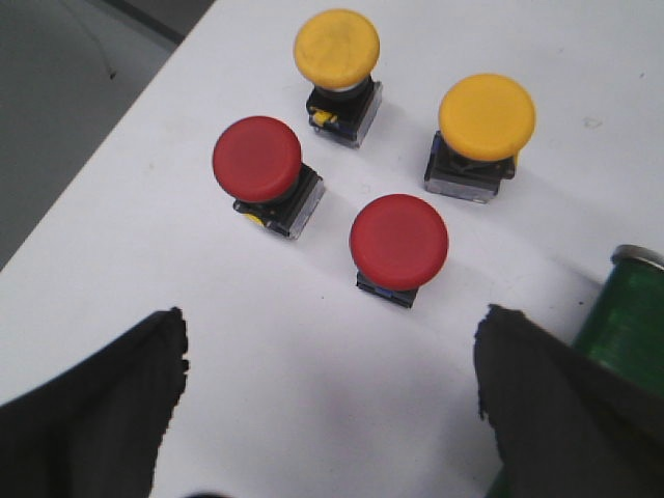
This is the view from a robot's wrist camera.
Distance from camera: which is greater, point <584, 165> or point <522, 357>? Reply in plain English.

Between point <584, 165> and point <522, 357>, the greater distance from the camera belongs to point <584, 165>.

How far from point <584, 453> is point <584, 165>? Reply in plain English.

The direct distance between point <584, 165> and point <584, 453> works out to 8.8 in.

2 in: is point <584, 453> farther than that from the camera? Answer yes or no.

yes

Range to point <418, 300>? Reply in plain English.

The distance from the camera to point <418, 300> is 10.4 in.

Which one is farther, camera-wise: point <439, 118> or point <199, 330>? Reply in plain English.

Between point <199, 330> and point <439, 118>, the one that lies farther from the camera is point <199, 330>.

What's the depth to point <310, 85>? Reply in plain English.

The distance from the camera to point <310, 85> is 11.9 in.

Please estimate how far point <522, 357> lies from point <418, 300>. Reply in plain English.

Point <418, 300> lies at a distance from point <522, 357> of about 6.4 in.

